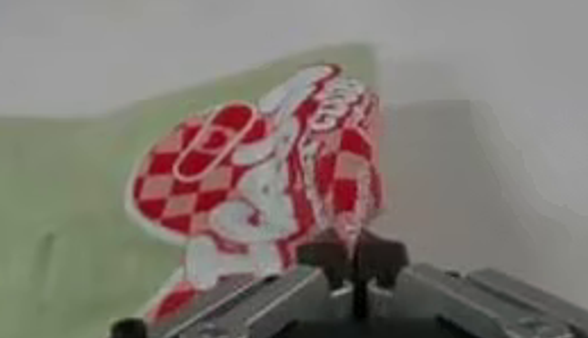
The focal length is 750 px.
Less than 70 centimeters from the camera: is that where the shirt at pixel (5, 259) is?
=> yes
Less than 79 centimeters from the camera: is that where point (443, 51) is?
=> yes
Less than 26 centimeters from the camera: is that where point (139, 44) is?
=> no
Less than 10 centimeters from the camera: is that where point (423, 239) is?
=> no
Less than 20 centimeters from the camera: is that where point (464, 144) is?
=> no
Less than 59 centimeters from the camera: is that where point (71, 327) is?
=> yes
